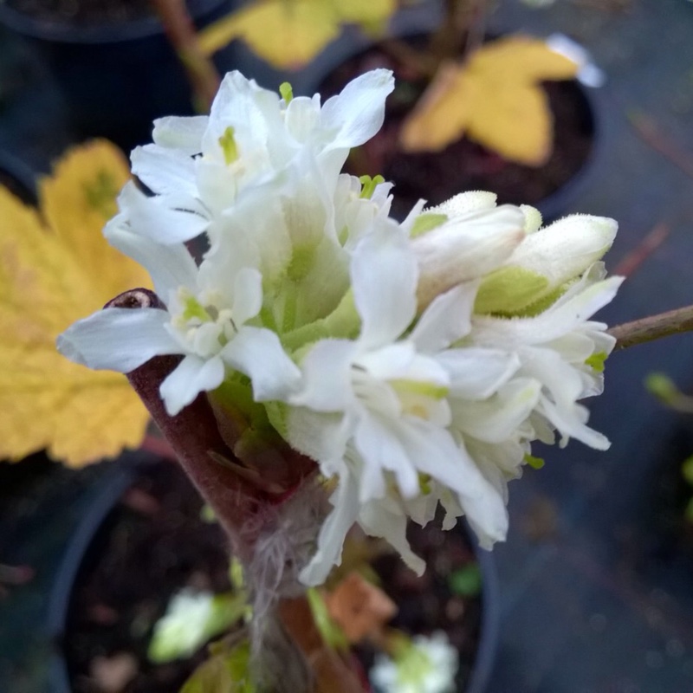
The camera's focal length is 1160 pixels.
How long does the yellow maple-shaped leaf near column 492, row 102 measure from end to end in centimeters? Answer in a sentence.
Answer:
My estimate is 7.3 cm.
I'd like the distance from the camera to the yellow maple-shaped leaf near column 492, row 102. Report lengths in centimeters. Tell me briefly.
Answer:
Close to 44.3 cm.
